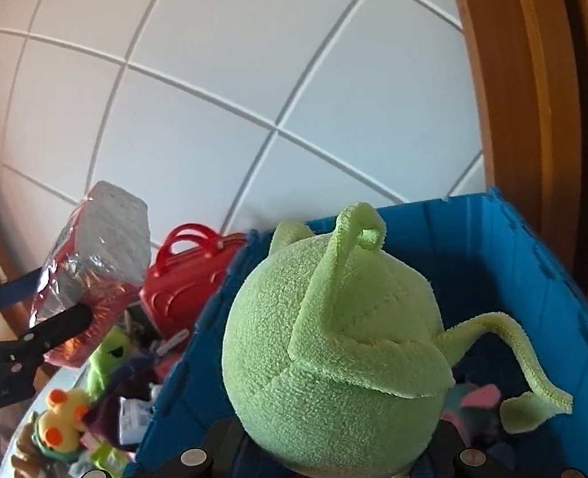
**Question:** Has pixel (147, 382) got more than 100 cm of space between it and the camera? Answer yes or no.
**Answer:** No

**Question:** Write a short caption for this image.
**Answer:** Green plush toy held over a blue bin

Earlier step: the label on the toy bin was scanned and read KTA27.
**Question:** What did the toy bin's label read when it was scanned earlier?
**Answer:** The label read KTA27.

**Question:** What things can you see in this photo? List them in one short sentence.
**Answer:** There is a light green plush toy, a blue bin, a red case with handles, a clear and red plastic package, a pile of small toys and parts of black grippers.

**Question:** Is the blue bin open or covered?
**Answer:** The blue bin is open at the top.

